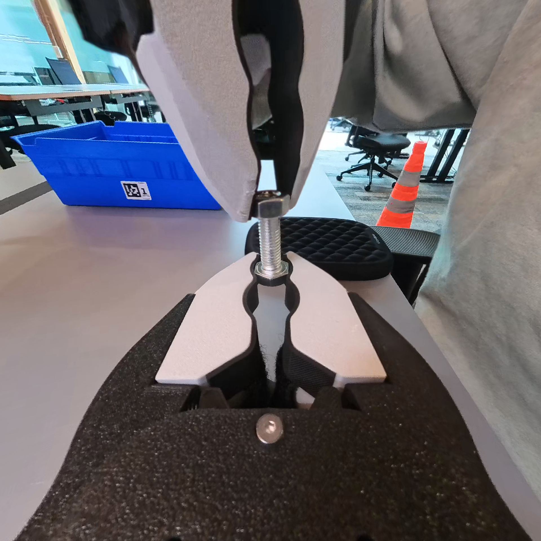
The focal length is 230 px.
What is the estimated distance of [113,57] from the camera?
4.396 metres

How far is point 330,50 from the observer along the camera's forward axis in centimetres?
8.0

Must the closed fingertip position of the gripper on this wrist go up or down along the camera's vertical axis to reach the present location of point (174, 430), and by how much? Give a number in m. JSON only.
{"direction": "down", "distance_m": 0.044}

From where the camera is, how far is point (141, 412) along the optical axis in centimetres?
5.6

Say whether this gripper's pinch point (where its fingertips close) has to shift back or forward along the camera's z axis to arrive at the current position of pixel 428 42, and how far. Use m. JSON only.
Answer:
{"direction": "forward", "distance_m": 0.056}

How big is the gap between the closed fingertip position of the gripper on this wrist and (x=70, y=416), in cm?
16.4

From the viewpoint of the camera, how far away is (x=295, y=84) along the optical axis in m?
0.077

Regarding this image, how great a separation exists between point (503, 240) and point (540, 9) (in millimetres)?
156

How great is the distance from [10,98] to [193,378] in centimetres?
246.8

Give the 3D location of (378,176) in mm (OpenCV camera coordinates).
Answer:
(1400, -1224, 2948)

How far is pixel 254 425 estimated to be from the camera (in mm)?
50

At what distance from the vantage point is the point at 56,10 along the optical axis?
290.8cm

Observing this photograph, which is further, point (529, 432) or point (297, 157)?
point (529, 432)

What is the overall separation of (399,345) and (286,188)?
0.072 metres

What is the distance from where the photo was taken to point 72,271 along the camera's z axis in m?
0.256

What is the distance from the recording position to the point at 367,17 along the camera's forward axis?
20.1 cm

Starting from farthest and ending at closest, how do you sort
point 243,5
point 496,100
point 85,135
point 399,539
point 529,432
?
point 85,135 → point 496,100 → point 529,432 → point 243,5 → point 399,539

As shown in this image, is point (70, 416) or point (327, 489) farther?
point (70, 416)

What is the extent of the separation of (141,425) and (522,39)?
0.314 metres

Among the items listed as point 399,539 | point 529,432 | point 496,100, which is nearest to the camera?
point 399,539

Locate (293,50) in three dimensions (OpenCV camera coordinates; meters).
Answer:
(0.008, -0.073, 0.075)

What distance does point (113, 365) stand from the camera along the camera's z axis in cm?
17.3

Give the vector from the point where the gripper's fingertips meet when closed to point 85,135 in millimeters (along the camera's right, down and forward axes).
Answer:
(-355, -251, 292)

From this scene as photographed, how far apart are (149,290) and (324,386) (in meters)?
0.222

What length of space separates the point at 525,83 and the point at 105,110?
410.9cm

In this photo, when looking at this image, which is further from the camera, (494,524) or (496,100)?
(496,100)

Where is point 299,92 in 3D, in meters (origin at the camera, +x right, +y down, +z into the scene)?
(0.010, -0.061, 0.077)
